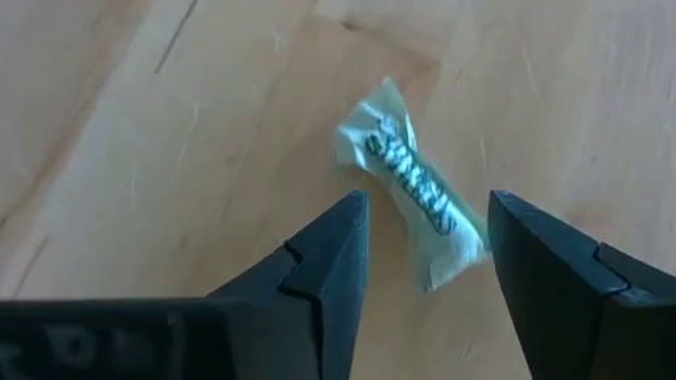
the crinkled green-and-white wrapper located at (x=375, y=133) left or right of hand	Left
